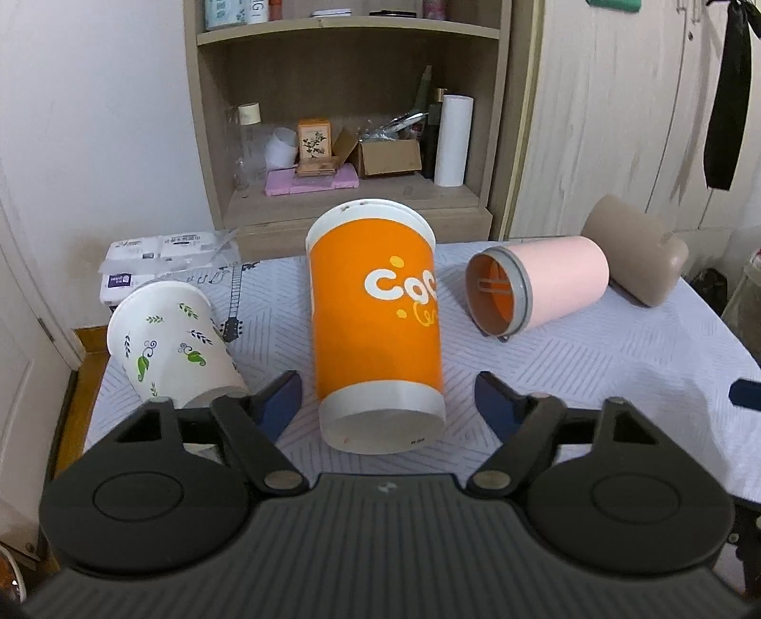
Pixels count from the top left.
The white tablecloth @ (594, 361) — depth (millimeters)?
229 millimeters
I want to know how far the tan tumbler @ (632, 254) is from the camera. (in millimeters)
265 millimeters
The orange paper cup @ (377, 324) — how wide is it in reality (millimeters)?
67 millimeters
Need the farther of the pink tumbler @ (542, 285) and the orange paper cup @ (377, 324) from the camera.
the pink tumbler
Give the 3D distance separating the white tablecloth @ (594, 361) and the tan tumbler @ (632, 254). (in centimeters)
11.7 centimeters
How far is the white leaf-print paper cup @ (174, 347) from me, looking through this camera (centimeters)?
15.4 centimeters
